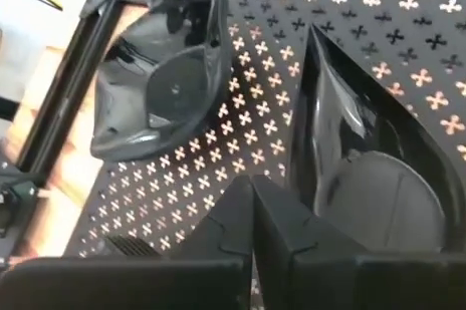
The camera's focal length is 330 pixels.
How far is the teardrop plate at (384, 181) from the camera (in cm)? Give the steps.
True span ≈ 7.1 cm
Edge pixels: (298, 103), (455, 248)
Span in the image = sqrt((455 - 298)^2 + (248 - 103)^2) = 214 px
Distance from the camera = focal length * true span / span in the image = 330 * 7.1 / 214 = 10.9 cm
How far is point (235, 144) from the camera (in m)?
0.173
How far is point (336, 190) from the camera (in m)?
0.112
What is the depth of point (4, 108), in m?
1.188
